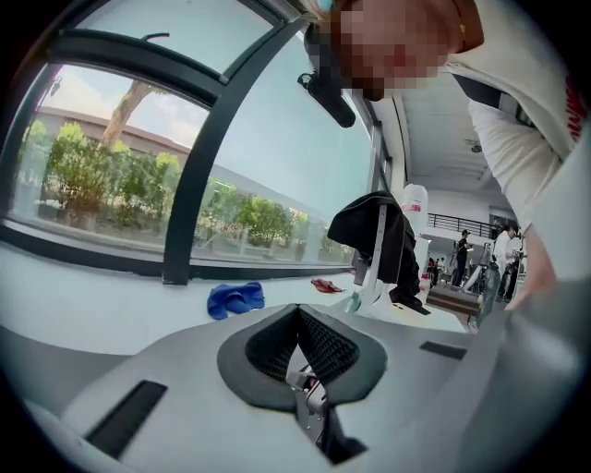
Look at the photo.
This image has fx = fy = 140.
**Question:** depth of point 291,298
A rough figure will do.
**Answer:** About 50 cm.

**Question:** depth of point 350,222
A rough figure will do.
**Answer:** About 47 cm.

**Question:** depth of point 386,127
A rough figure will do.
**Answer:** About 180 cm.

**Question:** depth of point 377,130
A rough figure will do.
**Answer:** About 174 cm.

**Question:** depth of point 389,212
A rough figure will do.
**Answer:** About 43 cm.

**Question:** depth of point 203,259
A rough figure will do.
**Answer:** About 48 cm.

